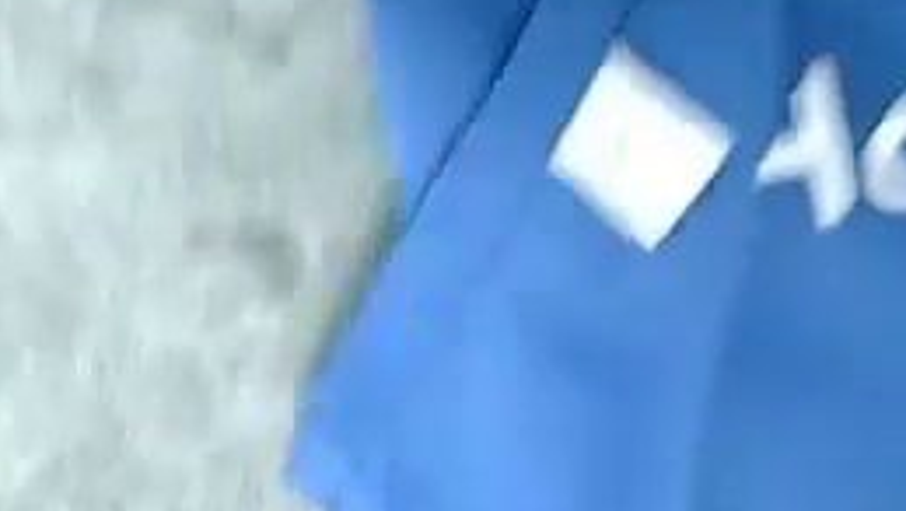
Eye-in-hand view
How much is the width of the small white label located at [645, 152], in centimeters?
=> 2
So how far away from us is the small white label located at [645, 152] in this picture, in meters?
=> 0.22
